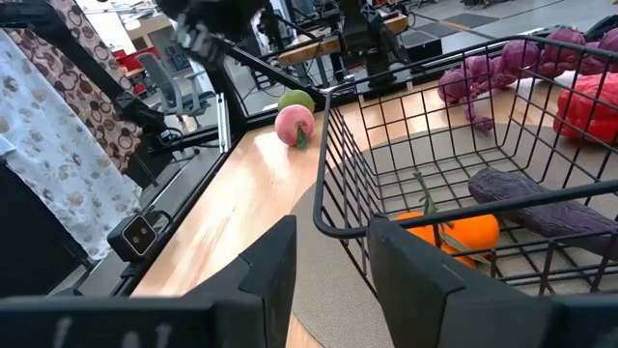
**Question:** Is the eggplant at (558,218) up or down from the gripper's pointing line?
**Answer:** Down.

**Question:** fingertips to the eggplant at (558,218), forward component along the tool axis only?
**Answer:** Approx. 0.103 m.

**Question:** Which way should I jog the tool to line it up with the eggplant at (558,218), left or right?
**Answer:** Right.

